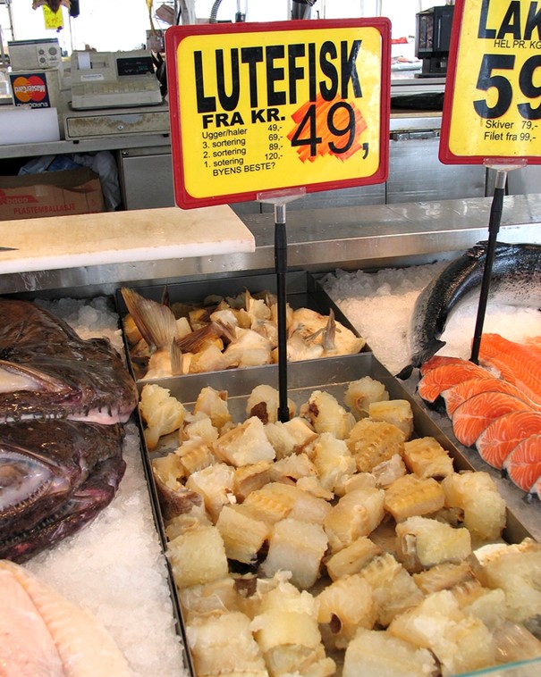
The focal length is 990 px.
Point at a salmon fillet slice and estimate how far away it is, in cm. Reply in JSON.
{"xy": [483, 413], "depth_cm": 145.0}
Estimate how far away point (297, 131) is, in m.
1.375
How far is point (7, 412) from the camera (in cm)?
125.1
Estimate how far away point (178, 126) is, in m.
1.309
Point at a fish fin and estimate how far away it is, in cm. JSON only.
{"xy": [150, 318], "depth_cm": 166.9}
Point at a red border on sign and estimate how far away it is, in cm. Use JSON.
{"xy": [257, 28], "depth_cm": 132.2}
